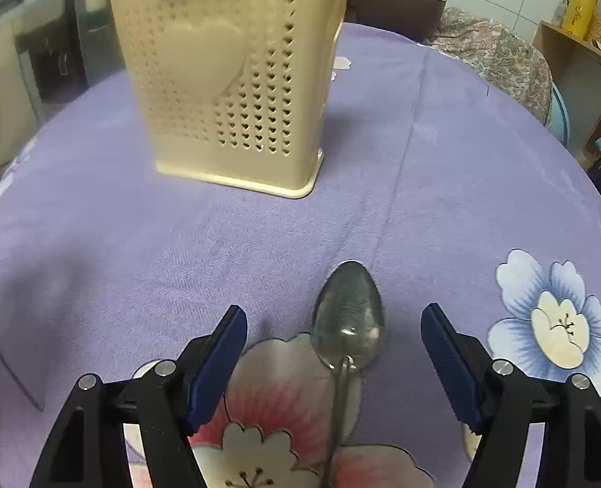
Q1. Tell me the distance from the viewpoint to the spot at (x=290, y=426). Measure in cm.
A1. approximately 12.3 cm

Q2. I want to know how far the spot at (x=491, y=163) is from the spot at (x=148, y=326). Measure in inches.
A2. approximately 12.5 in

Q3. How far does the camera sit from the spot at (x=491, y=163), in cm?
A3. approximately 24.1 cm

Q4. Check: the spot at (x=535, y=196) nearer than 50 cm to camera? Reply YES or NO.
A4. YES

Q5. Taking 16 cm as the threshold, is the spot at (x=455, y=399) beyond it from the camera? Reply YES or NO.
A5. NO

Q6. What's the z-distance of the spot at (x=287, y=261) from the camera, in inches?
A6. approximately 6.9 in

